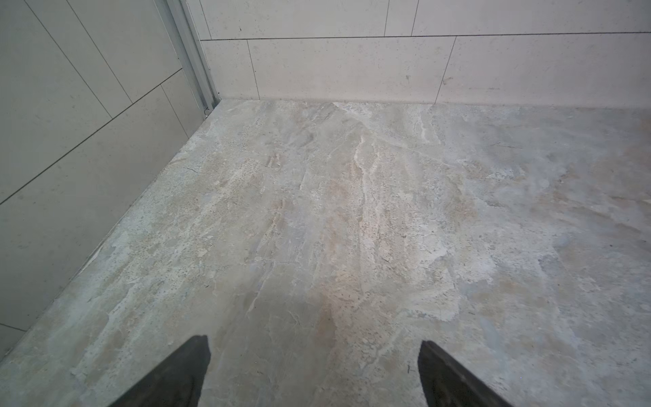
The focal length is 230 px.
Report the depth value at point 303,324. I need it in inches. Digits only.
6.6

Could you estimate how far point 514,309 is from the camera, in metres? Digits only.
0.164

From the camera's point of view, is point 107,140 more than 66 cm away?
No.

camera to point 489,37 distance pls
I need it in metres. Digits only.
0.314

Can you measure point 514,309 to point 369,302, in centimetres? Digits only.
10.4

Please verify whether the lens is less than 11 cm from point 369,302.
No.

